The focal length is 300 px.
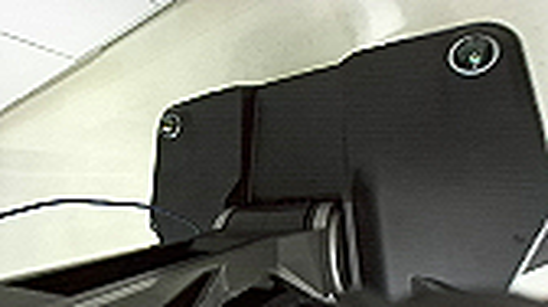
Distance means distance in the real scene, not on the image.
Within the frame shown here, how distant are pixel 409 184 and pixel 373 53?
201 mm

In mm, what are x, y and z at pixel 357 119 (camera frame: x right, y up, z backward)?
(123, 50, -434)

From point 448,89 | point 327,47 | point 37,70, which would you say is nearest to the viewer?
point 448,89

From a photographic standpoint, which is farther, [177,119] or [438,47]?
[177,119]

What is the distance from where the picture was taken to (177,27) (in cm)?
104.8

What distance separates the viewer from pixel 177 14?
1.055m

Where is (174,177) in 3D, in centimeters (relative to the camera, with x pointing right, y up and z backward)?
(-20.3, -5.1, -60.6)

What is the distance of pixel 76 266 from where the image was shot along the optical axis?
0.218 meters

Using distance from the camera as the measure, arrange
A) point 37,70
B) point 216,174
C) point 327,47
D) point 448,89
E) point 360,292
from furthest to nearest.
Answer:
point 37,70
point 327,47
point 216,174
point 448,89
point 360,292

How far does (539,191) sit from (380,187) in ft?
0.564

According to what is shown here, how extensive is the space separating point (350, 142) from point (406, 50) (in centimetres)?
15.4

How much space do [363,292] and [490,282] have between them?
5.88 inches

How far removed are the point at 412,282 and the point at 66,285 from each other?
0.238m

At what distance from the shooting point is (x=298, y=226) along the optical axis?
1.179ft

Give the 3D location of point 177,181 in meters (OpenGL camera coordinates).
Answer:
(-0.194, -0.057, -0.599)

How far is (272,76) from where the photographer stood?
849 millimetres

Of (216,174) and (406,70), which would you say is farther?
(216,174)

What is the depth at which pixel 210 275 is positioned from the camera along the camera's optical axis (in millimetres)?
217

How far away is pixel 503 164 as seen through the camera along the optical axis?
0.355 metres

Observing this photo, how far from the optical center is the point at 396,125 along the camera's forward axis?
1.353 ft

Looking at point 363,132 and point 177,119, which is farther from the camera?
point 177,119

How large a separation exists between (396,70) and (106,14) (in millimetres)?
970

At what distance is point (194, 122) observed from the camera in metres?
0.609
